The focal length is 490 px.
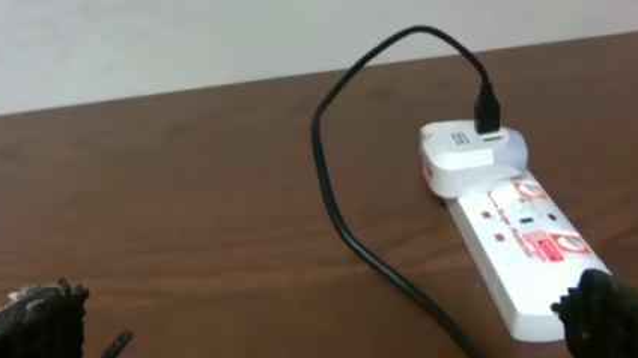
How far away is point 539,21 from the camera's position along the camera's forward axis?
0.605 meters

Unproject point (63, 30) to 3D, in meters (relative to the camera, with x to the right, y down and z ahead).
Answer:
(-0.304, -0.177, 0.565)

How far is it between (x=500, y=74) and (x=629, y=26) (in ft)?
0.714

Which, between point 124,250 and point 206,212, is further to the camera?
point 206,212

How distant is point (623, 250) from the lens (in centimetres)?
32.4

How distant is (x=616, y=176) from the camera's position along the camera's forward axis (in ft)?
1.262

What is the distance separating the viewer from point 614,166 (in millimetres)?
395

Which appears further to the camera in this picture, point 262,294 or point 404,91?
point 404,91

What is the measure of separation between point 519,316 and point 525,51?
16.87 inches

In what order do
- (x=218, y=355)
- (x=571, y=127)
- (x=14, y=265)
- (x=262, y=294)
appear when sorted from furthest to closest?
(x=571, y=127)
(x=14, y=265)
(x=262, y=294)
(x=218, y=355)

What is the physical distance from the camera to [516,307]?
0.270 metres

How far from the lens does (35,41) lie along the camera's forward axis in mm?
569

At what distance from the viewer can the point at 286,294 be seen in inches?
12.77

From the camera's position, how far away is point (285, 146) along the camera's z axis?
1.567 ft

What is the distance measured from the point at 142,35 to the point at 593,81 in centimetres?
51.5

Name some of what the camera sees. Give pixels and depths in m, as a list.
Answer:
- white adapter (476, 152): 0.334 m

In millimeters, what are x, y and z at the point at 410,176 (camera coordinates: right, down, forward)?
(76, -2, 412)

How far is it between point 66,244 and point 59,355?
34.3 cm
